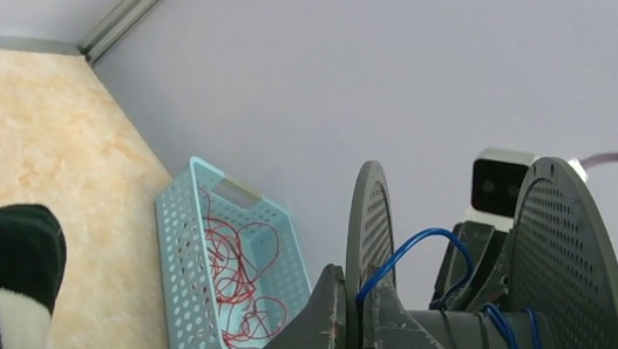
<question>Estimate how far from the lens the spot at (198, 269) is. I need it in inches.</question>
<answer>23.1 in</answer>
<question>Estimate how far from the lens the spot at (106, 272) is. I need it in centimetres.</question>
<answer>57.2 cm</answer>
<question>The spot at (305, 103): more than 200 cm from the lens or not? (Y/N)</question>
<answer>N</answer>
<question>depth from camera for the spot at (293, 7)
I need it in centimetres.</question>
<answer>77.3 cm</answer>
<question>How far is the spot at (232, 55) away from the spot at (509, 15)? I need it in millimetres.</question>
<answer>412 mm</answer>
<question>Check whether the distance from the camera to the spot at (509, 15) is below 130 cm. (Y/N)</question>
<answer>Y</answer>
